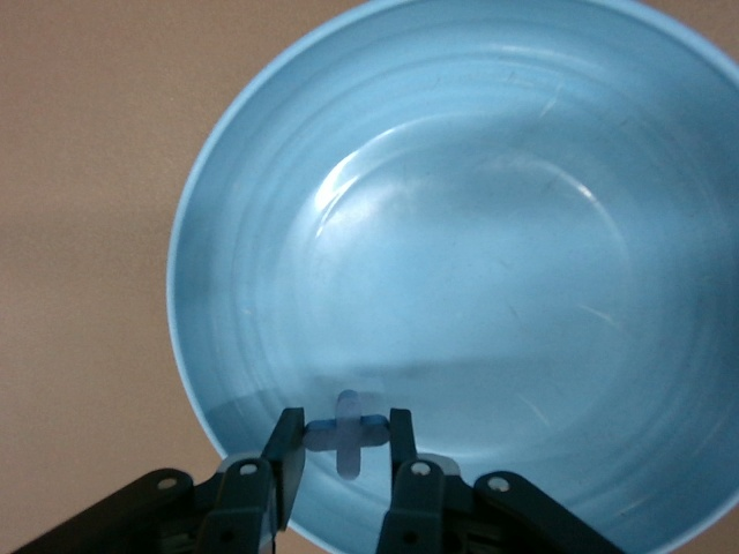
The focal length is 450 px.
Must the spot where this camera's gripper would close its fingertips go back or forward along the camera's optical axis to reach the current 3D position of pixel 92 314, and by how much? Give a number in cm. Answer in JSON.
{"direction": "forward", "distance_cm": 2.8}

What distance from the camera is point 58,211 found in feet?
0.599

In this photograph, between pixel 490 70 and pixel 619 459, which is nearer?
pixel 490 70

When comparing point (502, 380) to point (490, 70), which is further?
point (502, 380)

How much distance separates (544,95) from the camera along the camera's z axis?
0.136m

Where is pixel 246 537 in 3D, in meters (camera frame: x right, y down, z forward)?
(-0.024, 0.049, 0.085)

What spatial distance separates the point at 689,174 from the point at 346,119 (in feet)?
0.349

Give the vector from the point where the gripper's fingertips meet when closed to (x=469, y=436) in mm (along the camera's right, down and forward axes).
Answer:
(47, -3, 7)

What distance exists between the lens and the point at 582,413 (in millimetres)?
161

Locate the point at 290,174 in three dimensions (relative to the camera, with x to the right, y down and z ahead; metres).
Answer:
(-0.028, -0.037, 0.154)

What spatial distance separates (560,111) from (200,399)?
15.5 cm

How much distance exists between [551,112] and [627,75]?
0.022 metres

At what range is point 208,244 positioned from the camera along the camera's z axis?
0.510ft

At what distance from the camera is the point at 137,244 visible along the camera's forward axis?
0.180m

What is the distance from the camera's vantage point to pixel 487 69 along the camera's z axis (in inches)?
5.33

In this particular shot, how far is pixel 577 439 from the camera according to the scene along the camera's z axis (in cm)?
16.4

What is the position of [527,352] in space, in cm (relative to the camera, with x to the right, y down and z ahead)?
(5.5, 2.5, 16.0)

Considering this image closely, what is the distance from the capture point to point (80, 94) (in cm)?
16.9

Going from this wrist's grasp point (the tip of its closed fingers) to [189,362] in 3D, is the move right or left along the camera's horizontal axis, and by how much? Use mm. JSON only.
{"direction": "left", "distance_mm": 55}

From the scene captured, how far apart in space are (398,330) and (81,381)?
5.88 inches

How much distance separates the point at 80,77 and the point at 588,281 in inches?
7.84

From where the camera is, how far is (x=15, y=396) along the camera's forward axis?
0.211 m

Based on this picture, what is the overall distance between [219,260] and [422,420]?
3.81 inches

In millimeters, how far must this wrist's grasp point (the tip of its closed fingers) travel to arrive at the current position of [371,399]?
21
